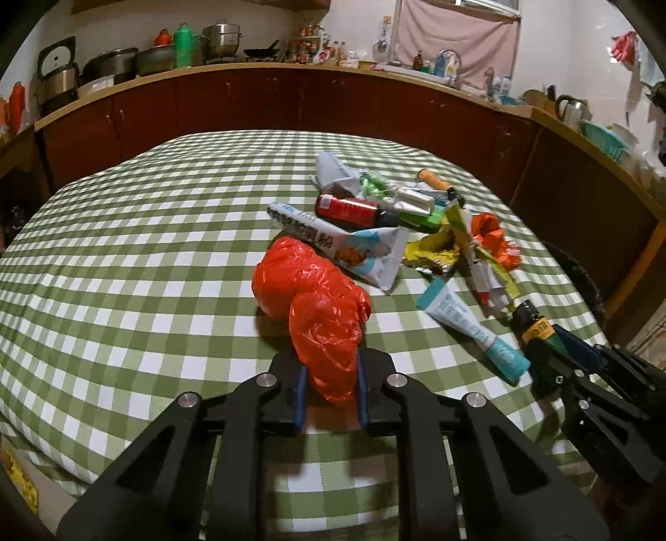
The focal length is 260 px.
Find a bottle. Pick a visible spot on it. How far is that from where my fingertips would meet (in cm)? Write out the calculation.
Where the fingertips would meet: at (333, 336), depth ≈ 13.1 cm
Bottle: at (345, 213), depth ≈ 20.2 cm
Forward = object depth - fingertip depth = 20.2 - 13.1 = 7.1 cm
Right of the fingertips ≈ 1.0 cm
Down from the fingertips ≈ -8.0 cm
Total distance = √(forward² + right² + down²) = √(7.1² + 1.0² + (-8.0)²) = 10.7 cm
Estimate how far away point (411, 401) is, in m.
0.07
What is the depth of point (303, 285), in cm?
11.0
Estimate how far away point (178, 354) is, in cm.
11.3
